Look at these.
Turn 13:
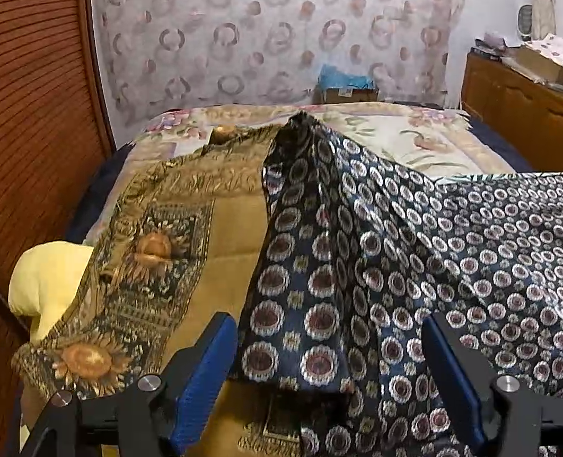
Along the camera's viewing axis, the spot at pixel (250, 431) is 12.7 cm out.
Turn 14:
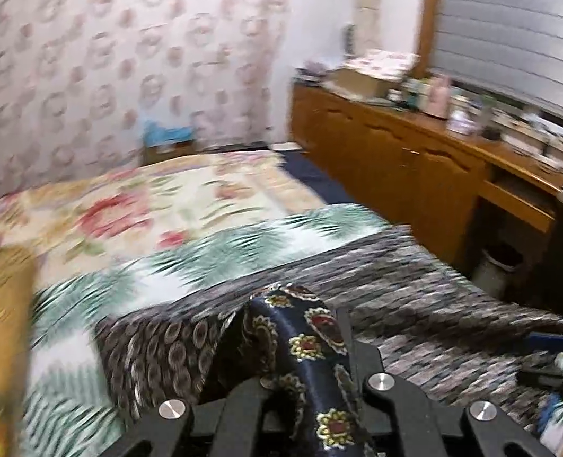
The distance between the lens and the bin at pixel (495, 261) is 136.1 cm.
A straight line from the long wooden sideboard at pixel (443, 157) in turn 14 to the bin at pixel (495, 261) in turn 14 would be 59.2 cm long.
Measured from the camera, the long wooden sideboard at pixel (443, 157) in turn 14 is 130.7 cm away.
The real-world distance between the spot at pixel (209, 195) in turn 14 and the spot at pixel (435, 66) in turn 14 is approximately 156.8 cm.
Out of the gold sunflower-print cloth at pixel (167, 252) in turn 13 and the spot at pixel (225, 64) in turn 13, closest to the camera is the gold sunflower-print cloth at pixel (167, 252) in turn 13.
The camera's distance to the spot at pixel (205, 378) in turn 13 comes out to 8.3 cm.
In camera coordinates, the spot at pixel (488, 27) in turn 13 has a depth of 164.2 cm.
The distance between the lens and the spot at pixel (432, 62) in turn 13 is 181.6 cm.
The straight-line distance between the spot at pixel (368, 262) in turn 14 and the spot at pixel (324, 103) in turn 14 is 178.6 cm.
